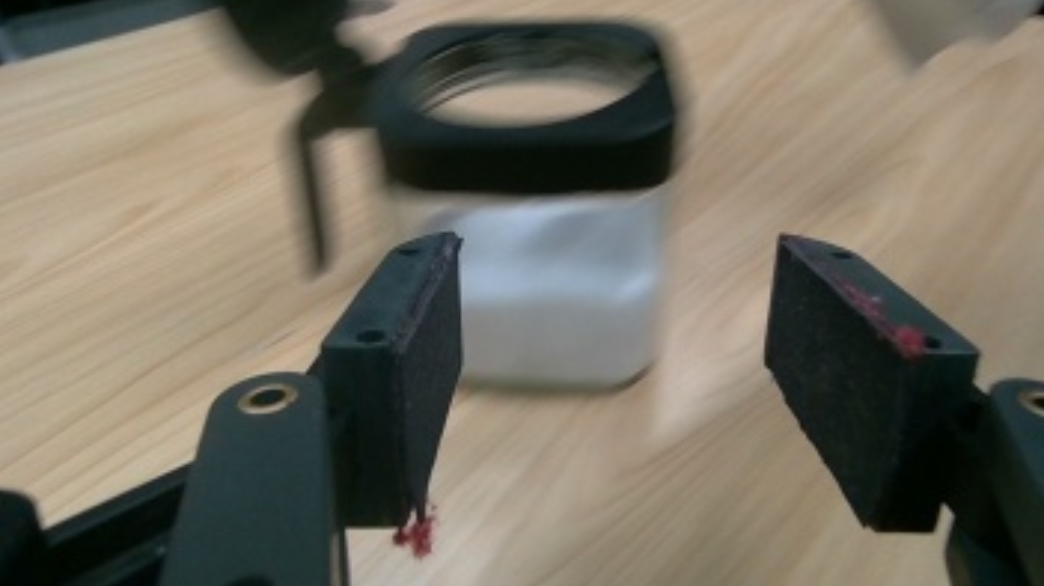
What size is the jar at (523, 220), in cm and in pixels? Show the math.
Physical size ~ 10.2 cm
Edges: (523, 25), (523, 385)
Apparent size = 385 - 25 = 360 px
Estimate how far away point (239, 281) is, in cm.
22.8
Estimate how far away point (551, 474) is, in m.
0.163
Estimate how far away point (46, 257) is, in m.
0.242
